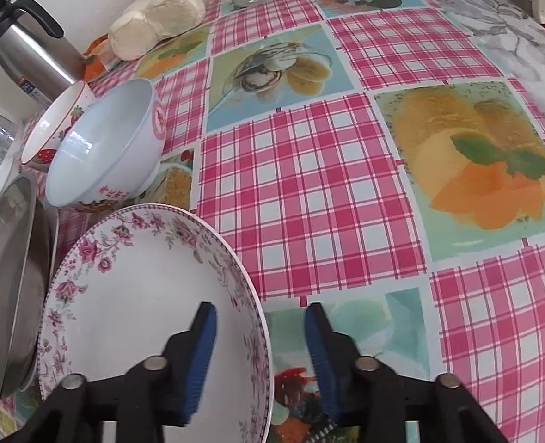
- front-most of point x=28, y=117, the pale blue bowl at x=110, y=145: The pale blue bowl at x=110, y=145.
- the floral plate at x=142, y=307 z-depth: 6.0 inches.
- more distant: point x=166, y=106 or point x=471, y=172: Point x=166, y=106.
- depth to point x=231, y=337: 5.0 inches.
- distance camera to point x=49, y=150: 7.9 inches.
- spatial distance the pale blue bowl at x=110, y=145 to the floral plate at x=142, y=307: 5.4 inches.
